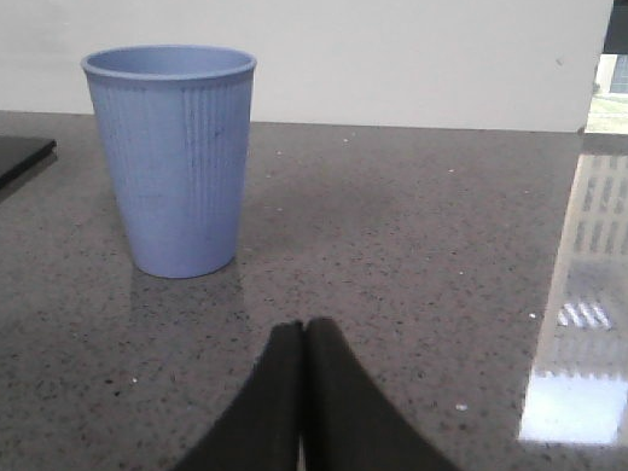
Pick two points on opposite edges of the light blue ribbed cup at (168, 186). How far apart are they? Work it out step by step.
Real span ≈ 12.4 cm
Edges: (168, 45), (168, 277)
Apparent span = 277 − 45 = 232 px
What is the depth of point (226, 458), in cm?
6.5
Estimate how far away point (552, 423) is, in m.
0.221
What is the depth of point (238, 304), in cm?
28.4
